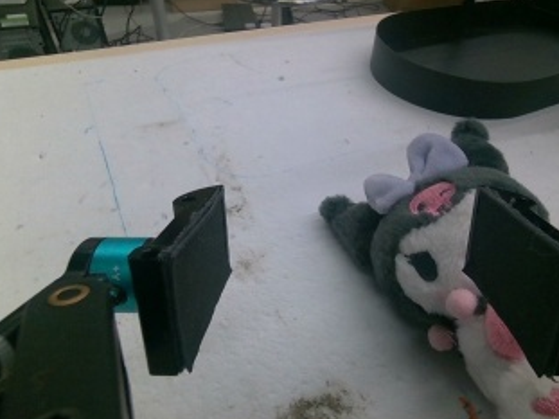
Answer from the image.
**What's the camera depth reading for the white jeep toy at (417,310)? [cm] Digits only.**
not visible

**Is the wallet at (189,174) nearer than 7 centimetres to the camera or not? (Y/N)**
can't see any wallet

